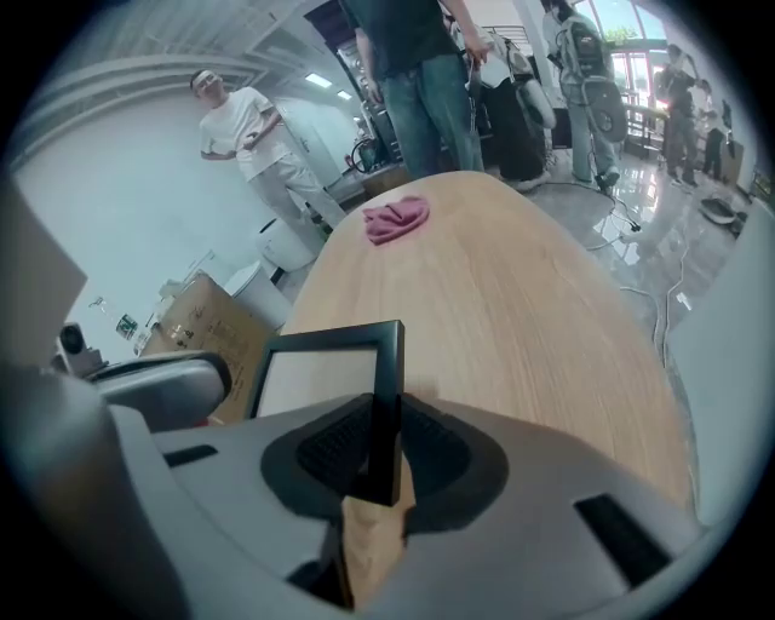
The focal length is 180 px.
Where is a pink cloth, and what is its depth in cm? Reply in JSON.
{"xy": [396, 220], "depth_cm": 35.3}
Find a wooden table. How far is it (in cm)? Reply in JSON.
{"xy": [520, 303], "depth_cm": 16.3}
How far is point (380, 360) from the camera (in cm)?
11.1
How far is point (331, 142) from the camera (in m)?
3.32
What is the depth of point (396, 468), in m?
0.09
